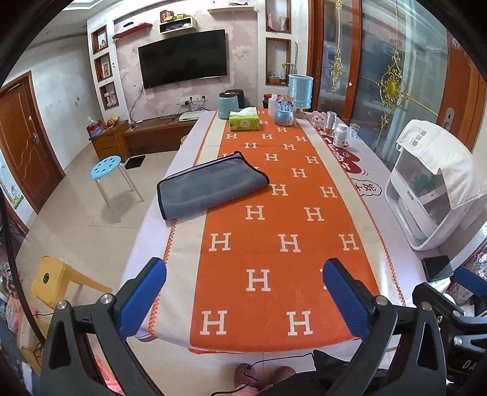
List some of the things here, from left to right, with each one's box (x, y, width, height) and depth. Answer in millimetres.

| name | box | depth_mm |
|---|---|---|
| blue round stool | [90, 156, 54, 66] | 1232 |
| black flat-screen television | [138, 30, 89, 59] | 1650 |
| orange tablecloth | [149, 112, 252, 240] | 369 |
| gray folded towel | [157, 151, 113, 69] | 501 |
| teal canister | [218, 92, 21, 27] | 860 |
| green tissue box | [229, 108, 30, 23] | 777 |
| white pill bottle | [333, 123, 15, 25] | 676 |

